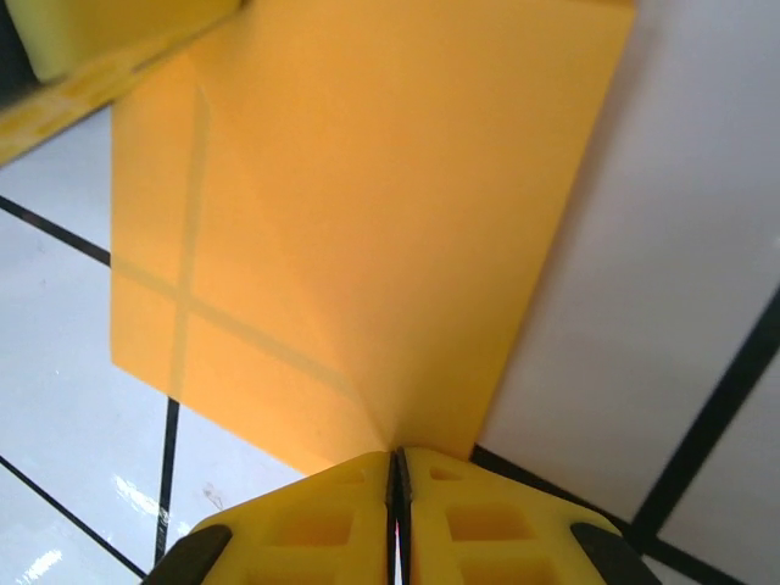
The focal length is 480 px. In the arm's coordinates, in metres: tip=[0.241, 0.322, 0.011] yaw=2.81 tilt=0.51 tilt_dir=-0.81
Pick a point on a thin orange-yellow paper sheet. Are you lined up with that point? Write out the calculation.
Thin orange-yellow paper sheet: at (345, 171)
Where the gripper would land: (403, 471)
Offset right in the image ≈ -0.009 m
Offset up in the image ≈ 0.057 m
Image right, in the arm's axes = (cos(yaw), sin(yaw)) = (cos(2.81), sin(2.81)) = (-0.946, 0.326)
Image up, in the arm's axes = (-sin(yaw), cos(yaw)) = (-0.326, -0.946)
Move = offset right × image right + offset up × image up = -0.009 × (-0.946, 0.326) + 0.057 × (-0.326, -0.946) = (-0.010, -0.057) m
Target = tip + move = (0.241, 0.322) + (-0.010, -0.057) = (0.231, 0.265) m
Length of the move = √((-0.010)² + (-0.057)²) = 0.058 m
Lined up (within 0.02 m)? 0.058 ≥ 0.02, so no
